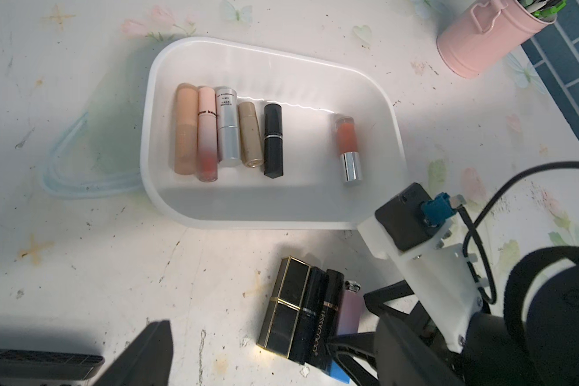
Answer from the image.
fingertip line-up move for the white storage box at <271, 56> (m; count right and up as positive) ... [-0.001, +0.039]
remaining stroke from fingertips to the pink-and-blue lipstick at <348, 313> (m) ... 0.123
the pink-and-blue lipstick at <348, 313> left or right of hand ... right
the white storage box at <271, 56> ahead of fingertips along the tool axis (m) ... 0.248
